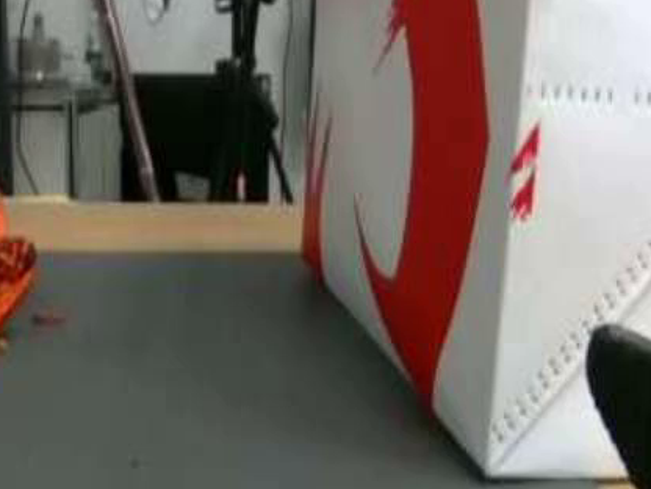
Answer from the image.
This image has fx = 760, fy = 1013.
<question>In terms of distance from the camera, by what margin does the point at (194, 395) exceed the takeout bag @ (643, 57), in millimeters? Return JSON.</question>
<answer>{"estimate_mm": 54}</answer>
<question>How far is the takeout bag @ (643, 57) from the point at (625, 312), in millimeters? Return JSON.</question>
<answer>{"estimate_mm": 60}</answer>
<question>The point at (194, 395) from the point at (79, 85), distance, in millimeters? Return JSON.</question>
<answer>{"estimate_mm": 1848}</answer>
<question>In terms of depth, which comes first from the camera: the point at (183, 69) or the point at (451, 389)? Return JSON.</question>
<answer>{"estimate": "point at (451, 389)"}</answer>
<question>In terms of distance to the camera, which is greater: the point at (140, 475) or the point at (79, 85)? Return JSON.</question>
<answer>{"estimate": "point at (79, 85)"}</answer>
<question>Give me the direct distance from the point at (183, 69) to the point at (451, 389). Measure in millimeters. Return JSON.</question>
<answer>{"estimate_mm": 2724}</answer>
